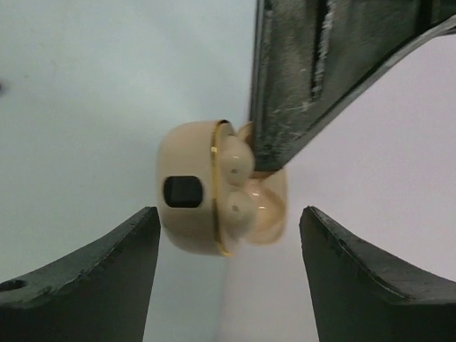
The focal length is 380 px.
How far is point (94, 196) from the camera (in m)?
0.434
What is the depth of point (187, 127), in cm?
14.8
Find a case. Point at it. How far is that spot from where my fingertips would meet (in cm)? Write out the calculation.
Where the fingertips would meet: pixel (229, 215), depth ≈ 14.9 cm
Case: pixel (191, 201), depth ≈ 14.2 cm
Ahead = object depth - fingertip depth = 14.2 - 14.9 = -0.7 cm
Right of the fingertips ≈ -1.4 cm
Down from the fingertips ≈ -0.6 cm
Total distance = √(ahead² + right² + down²) = √((-0.7)² + (-1.4)² + (-0.6)²) = 1.7 cm
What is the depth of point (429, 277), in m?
0.080
